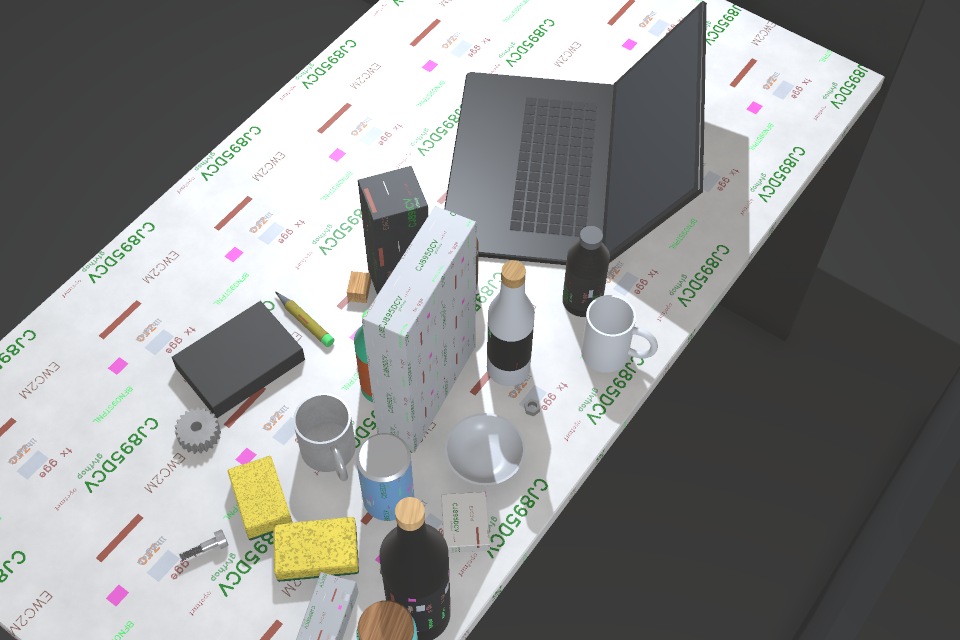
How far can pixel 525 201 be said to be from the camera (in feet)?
6.061

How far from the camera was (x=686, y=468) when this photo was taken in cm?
251.0

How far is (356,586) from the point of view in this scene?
1.505 metres

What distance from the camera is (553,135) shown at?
1.918 metres

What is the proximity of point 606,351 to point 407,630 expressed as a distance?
488 mm

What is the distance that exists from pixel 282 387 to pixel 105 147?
150.5cm

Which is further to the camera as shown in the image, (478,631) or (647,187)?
(478,631)

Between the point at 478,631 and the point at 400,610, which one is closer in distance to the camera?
the point at 400,610

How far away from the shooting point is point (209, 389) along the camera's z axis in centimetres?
164.7

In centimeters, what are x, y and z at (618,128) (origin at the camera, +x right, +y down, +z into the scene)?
(21.2, -29.3, 190.1)

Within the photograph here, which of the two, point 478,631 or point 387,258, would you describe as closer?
point 387,258

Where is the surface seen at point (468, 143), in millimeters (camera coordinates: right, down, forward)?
(-18, -272, 1908)

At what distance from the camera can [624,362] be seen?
170.2 cm

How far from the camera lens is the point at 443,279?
1446 millimetres

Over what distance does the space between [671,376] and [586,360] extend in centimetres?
96.2

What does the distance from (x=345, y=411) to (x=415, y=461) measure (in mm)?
116

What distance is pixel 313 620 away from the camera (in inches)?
57.84
